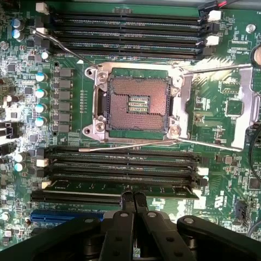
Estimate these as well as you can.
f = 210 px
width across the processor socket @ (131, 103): 2.2 inches.
